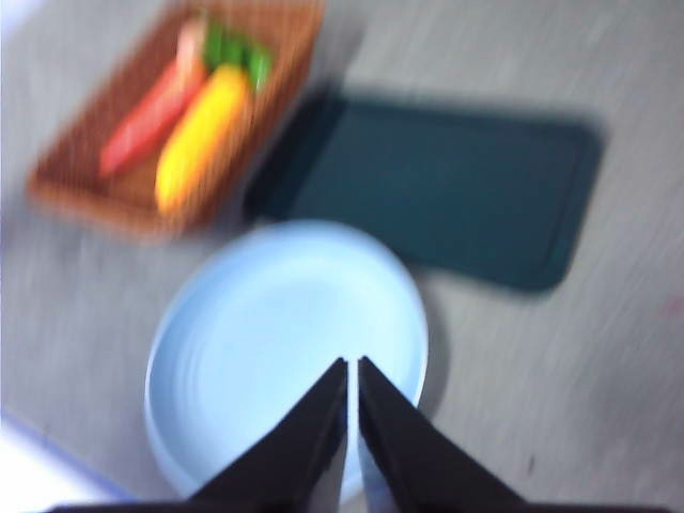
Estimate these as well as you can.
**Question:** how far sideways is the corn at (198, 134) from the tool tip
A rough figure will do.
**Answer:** left: 13 centimeters

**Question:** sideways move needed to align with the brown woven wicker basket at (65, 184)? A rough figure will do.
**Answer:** left: 27 centimeters

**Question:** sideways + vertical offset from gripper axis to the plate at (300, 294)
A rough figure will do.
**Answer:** left: 4 centimeters, down: 9 centimeters

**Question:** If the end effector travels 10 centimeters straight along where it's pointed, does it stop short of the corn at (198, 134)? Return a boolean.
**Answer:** true

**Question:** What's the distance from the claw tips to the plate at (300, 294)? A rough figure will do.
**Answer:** 25 centimeters

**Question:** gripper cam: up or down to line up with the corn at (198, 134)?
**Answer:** up

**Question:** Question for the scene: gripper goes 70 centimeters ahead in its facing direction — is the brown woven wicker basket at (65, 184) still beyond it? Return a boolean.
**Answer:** false

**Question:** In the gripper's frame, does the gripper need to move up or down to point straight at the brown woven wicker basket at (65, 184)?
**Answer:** down

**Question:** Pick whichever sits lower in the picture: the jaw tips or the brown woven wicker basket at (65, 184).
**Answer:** the jaw tips

